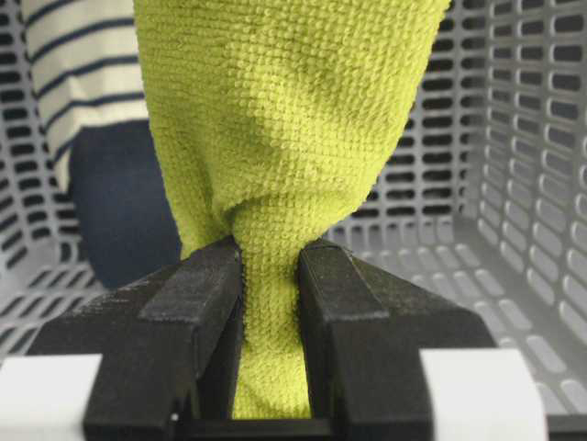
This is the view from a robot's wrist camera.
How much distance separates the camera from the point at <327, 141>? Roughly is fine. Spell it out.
one hundred thirty-one millimetres
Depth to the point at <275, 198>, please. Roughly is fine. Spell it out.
one hundred thirty-three millimetres
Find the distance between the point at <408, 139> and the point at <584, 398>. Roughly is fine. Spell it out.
one hundred sixty millimetres
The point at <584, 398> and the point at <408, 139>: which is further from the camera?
the point at <408, 139>
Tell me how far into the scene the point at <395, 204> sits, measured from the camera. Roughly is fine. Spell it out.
three hundred thirty-two millimetres
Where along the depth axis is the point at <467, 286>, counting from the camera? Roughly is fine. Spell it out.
two hundred ninety-six millimetres
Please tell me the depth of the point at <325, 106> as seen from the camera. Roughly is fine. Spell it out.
one hundred twenty-nine millimetres
